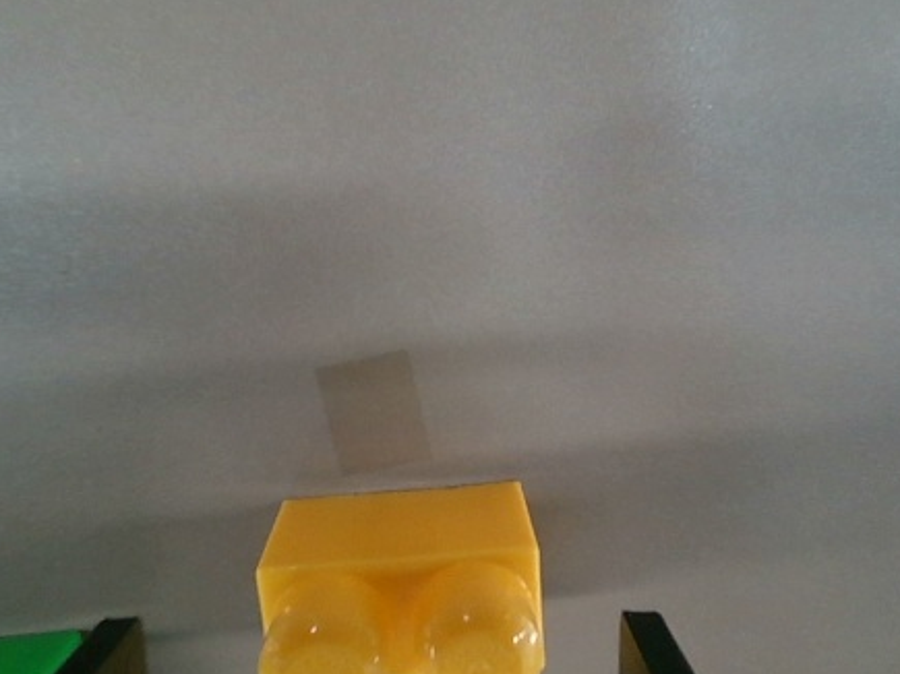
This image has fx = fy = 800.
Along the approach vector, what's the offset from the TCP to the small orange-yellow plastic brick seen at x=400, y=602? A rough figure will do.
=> 2 centimetres.
